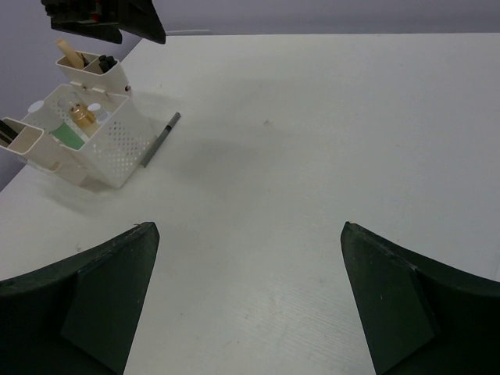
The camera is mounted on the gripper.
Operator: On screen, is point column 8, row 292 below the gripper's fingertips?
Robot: Yes.
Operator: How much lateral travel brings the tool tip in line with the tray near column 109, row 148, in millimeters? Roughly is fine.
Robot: 216mm to the left.
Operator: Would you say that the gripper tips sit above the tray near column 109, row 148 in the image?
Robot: No.
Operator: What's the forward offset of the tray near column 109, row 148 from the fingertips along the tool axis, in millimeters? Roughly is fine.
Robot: 273mm.
